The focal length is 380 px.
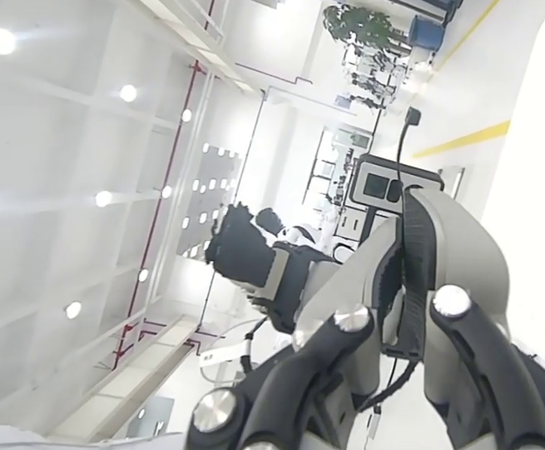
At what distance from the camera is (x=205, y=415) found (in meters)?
0.079

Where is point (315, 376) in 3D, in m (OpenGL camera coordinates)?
(0.009, -0.031, -0.078)

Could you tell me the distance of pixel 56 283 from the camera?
6446 mm

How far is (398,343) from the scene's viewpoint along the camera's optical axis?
0.200 m

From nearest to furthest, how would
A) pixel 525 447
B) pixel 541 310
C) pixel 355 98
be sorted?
pixel 525 447, pixel 541 310, pixel 355 98

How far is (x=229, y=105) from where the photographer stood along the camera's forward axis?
7.770m

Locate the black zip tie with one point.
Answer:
(413, 118)

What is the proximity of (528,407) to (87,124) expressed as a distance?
6794 mm

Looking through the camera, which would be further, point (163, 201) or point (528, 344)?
point (163, 201)

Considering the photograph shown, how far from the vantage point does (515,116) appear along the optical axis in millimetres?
613

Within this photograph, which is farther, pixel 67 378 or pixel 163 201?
pixel 163 201

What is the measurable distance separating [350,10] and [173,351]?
21.327ft

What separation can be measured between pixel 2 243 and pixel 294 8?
5524 millimetres

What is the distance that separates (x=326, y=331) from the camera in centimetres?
8.4

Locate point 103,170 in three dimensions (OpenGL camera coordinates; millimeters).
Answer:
(-2305, 829, -6690)

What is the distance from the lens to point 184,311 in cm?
835.9

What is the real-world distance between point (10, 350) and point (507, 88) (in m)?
6.479

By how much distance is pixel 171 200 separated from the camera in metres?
8.199
